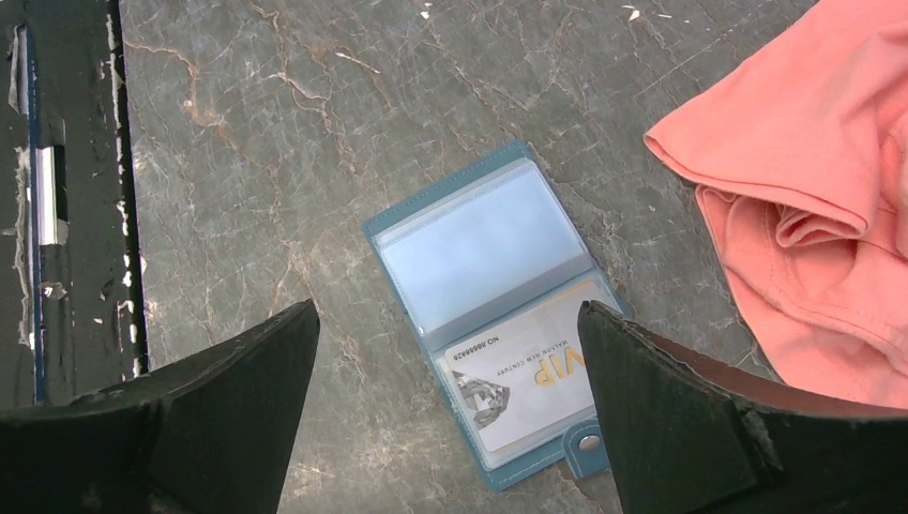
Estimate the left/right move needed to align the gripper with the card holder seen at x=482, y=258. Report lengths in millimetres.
Right 17 millimetres.
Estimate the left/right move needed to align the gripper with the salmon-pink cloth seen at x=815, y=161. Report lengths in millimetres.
Right 163 millimetres.
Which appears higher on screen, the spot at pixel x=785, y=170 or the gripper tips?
The spot at pixel x=785, y=170.
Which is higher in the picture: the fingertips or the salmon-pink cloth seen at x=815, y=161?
The salmon-pink cloth seen at x=815, y=161.
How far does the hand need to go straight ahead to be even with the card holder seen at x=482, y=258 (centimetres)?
7.0 centimetres.
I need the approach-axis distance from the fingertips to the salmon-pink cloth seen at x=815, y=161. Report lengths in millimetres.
81 millimetres.
